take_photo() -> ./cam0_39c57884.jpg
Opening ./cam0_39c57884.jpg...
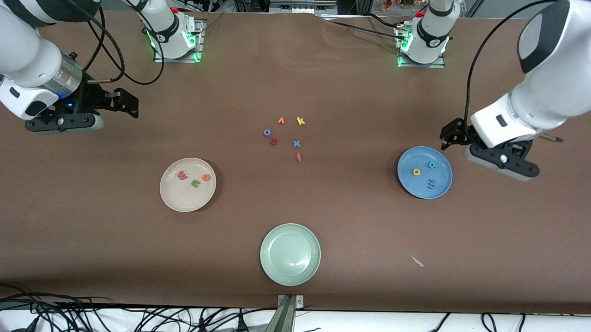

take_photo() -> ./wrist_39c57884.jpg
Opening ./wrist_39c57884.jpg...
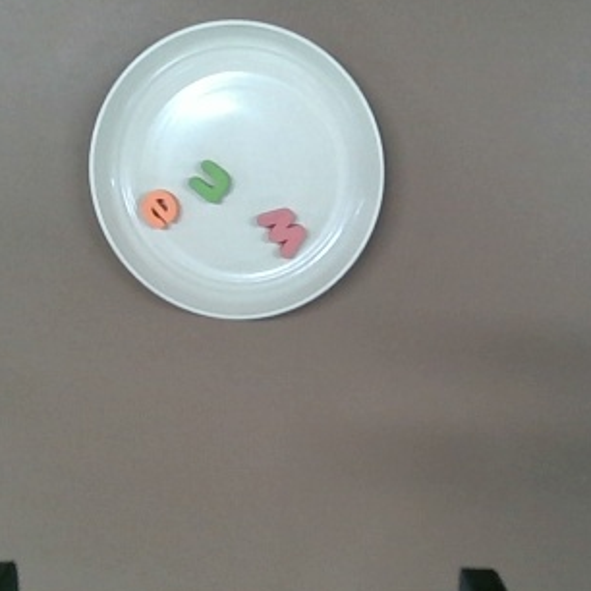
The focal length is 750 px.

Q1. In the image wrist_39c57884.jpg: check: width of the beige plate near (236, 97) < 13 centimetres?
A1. Nope.

